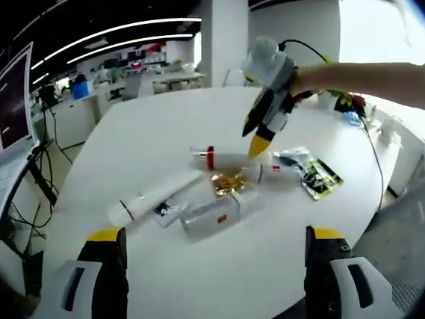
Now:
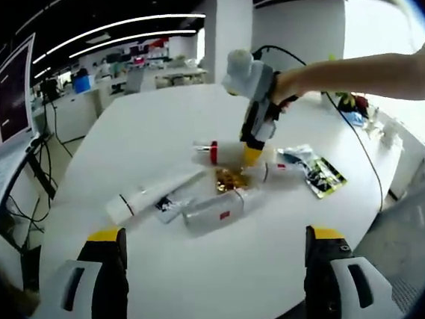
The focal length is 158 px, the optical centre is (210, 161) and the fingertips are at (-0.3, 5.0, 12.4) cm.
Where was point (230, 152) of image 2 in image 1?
[227, 157]
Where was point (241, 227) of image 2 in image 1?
[239, 230]
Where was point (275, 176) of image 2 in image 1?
[270, 178]
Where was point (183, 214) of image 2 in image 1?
[181, 220]
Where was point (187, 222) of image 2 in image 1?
[186, 227]
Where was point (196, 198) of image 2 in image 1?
[193, 203]
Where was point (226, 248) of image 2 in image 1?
[224, 251]
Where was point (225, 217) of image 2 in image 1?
[222, 220]
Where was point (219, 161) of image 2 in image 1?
[216, 166]
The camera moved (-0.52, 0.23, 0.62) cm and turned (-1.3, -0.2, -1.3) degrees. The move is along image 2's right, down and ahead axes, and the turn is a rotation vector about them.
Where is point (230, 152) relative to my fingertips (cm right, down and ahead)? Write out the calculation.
In image 1: (227, 157)
Lens distortion: small
With the camera's turn undone = (227, 157) rotated by (1.3, 0.2, 1.3) degrees = (228, 154)
Parallax in x = 228 − 230 = -2 px, too small to triangulate
Depth by eye ≈ 29.7 cm
Right of the camera = (x − centre x) × depth ÷ focal length = (230 − 210) × 29.7 ÷ 158 = 3.8 cm
Down from the camera = (y − centre y) × depth ÷ focal length = (152 − 161) × 29.7 ÷ 158 = -1.7 cm
Offset = (right, down, depth) − fingertips = (3.8, -1.7, 29.7) − (-0.3, 5.0, 12.4) = (4.1, -6.7, 17.3) cm
Between the fingers? no
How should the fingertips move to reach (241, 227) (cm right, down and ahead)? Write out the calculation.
In image 1: (239, 230)
Lens distortion: small
With the camera's turn undone = (239, 230) rotated by (1.3, 0.2, 1.3) degrees = (238, 226)
Parallax in x = 238 − 241 = -3 px, too small to triangulate
Depth by eye ≈ 20.4 cm
Right of the camera ≈ 4.4 cm
Down from the camera ≈ 9.2 cm
Offset = (right, down, depth) − fingertips = (4.4, 9.2, 20.4) − (-0.3, 5.0, 12.4) = (4.7, 4.2, 8.0) cm
Between the fingers? no
